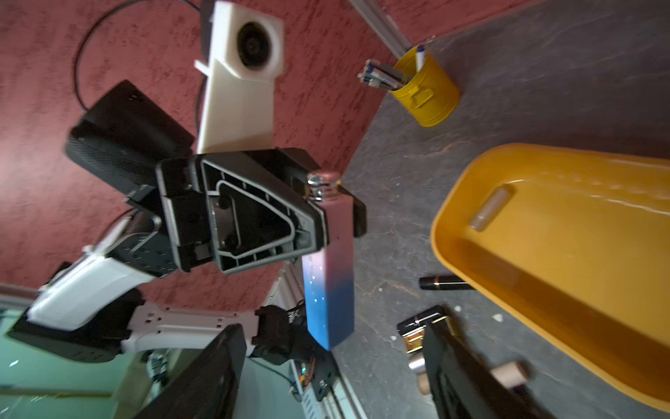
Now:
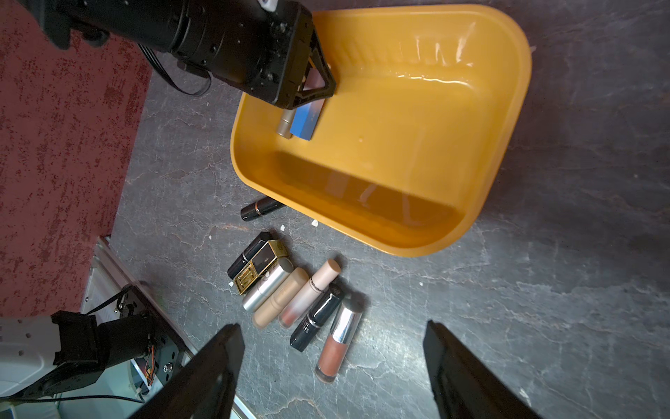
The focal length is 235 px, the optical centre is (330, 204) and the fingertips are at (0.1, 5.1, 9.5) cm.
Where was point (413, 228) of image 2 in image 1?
[650, 377]
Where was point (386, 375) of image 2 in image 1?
out of view
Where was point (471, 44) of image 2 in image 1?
out of view
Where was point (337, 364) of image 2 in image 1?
out of view
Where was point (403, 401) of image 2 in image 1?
out of view
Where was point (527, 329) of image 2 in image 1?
out of view
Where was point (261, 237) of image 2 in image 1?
[436, 309]
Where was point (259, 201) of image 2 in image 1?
[440, 277]
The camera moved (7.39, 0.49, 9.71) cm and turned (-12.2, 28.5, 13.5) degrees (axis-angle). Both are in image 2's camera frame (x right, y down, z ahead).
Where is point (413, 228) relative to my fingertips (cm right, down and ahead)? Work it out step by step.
Same point in image 1: (650, 377)
Lens distortion: small
Without the rotation = (650, 377) rotated by (12.2, -28.5, -13.5) degrees = (443, 230)
Parallax in x = 443 − 413 = 30 px
Pixels from centre = 443 − 330 = 113 px
Depth = (focal length × move right − pixels from centre × move ahead) ÷ parallax = (235 × 7.39 − 113 × 9.71) ÷ 30 = (1736.65 − 1097.23) ÷ 30 = 639.42 ÷ 30 = 21.3 cm
Right of the camera ≈ 7.5 cm
Down from the camera ≈ 2.0 cm
Offset = (right, down, depth) − fingertips = (7.5, 2.0, 21.3) − (0.1, 5.1, 9.5) = (7.4, -3.1, 11.8) cm
Between the fingers? no
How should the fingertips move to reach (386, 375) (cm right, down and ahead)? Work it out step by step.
Same point in image 1: out of view, so can't triangulate
Estimated depth ≈ 22.3 cm
Right of the camera ≈ 5.3 cm
Down from the camera ≈ 15.1 cm
Offset = (right, down, depth) − fingertips = (5.3, 15.1, 22.3) − (0.1, 5.1, 9.5) = (5.2, 10.0, 12.8) cm
Between the fingers? no
